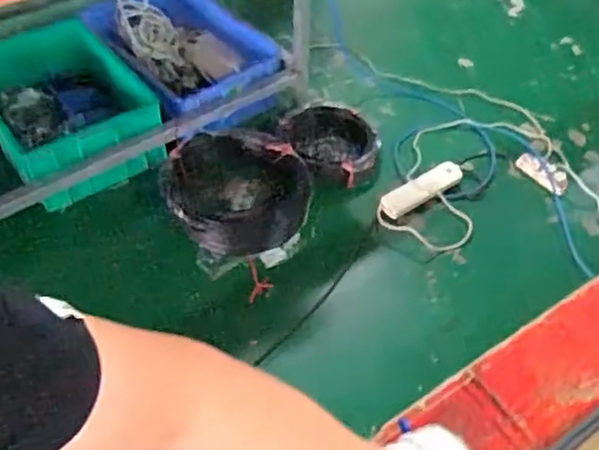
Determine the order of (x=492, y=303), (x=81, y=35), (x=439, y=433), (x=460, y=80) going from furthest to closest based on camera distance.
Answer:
1. (x=460, y=80)
2. (x=81, y=35)
3. (x=492, y=303)
4. (x=439, y=433)

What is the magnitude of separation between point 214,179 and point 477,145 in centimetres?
86.1

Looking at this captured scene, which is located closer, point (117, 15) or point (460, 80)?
point (117, 15)

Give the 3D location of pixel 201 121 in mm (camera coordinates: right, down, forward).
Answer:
(-285, -299, 1915)

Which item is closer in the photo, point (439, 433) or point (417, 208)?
point (439, 433)

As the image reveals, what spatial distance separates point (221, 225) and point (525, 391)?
1.19m

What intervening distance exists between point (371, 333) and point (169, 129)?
32.44 inches

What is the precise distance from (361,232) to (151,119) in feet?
2.24

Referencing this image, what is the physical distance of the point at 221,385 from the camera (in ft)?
1.40

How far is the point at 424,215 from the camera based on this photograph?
188.3 centimetres

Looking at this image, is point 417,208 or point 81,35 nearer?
point 417,208

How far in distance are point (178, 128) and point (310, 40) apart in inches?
26.13

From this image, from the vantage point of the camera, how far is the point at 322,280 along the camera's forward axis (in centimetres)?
173.2

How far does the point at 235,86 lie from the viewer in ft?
6.68

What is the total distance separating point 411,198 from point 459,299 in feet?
1.21

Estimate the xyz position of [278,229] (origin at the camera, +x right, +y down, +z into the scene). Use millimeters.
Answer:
(-55, 16, 1783)

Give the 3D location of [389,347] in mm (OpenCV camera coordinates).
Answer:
(235, 318, 1608)

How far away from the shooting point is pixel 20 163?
71.25 inches

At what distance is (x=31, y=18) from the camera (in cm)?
225.8

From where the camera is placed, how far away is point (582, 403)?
712mm

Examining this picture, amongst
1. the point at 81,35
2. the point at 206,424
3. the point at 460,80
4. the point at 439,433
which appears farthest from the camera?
the point at 460,80

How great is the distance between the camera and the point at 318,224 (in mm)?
1808

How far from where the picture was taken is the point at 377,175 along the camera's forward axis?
75.84 inches
